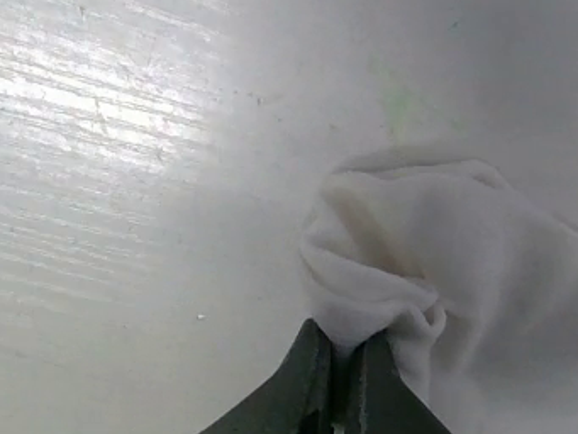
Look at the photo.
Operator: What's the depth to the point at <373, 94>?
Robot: 0.137 m
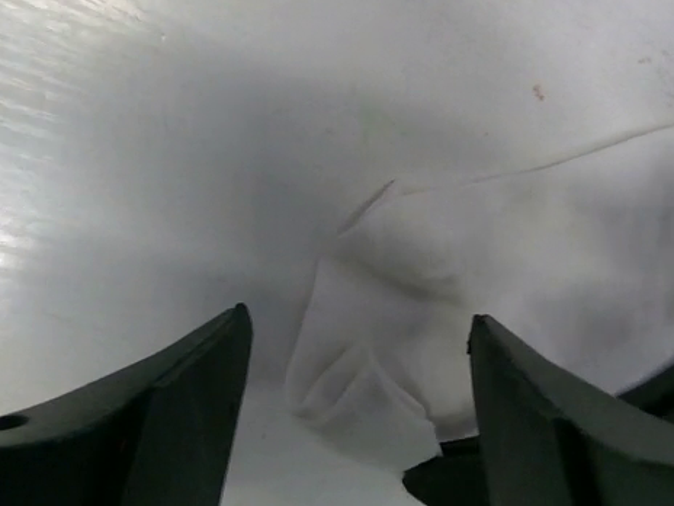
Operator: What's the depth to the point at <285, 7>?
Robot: 0.162 m
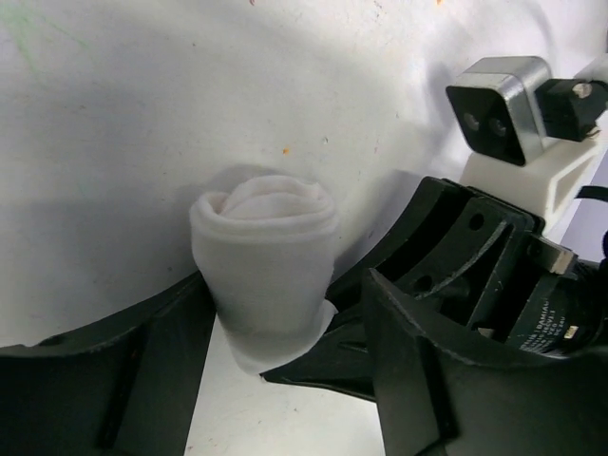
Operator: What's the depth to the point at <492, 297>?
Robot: 0.158 m
